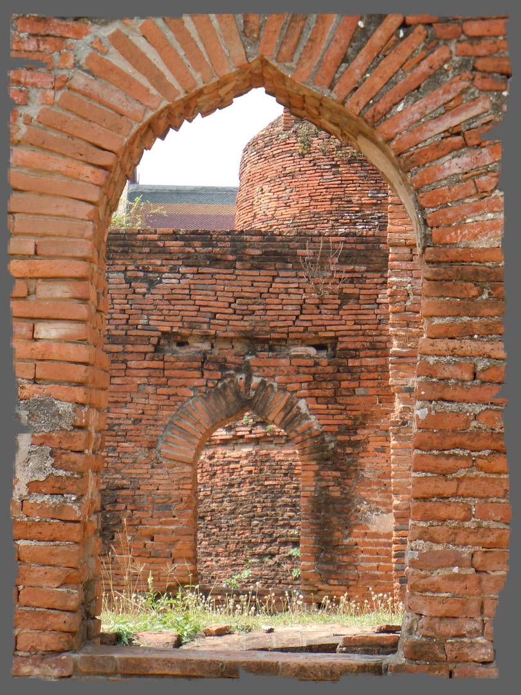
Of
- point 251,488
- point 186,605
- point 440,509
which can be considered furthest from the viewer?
point 251,488

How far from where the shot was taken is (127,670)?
10.1ft

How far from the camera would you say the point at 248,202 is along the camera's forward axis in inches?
484

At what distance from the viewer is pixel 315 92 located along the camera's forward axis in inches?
129

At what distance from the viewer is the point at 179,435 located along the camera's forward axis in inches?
311

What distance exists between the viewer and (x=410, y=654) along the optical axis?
301 centimetres

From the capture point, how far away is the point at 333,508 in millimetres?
7941

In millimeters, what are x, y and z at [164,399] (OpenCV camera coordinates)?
(-1098, 599, 7984)

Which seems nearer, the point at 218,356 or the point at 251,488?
the point at 218,356

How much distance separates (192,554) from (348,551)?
68.1 inches

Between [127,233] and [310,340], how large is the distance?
2.52 m

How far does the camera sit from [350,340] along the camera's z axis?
8.11 metres

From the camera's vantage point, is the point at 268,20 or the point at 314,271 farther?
the point at 314,271

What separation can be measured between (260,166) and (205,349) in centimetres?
504

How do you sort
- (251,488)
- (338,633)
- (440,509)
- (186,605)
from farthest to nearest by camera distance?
(251,488)
(186,605)
(338,633)
(440,509)

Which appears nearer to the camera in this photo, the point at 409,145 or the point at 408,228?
the point at 409,145

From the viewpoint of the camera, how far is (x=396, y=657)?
3.10 meters

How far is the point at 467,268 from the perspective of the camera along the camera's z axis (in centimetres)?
316

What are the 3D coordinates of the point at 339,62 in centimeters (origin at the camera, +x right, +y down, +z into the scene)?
(37, -132, 325)

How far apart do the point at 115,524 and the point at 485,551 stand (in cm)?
559

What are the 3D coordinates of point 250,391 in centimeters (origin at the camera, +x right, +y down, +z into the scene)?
(-11, 51, 803)

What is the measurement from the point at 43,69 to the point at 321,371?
17.7 feet

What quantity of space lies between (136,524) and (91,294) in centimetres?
512
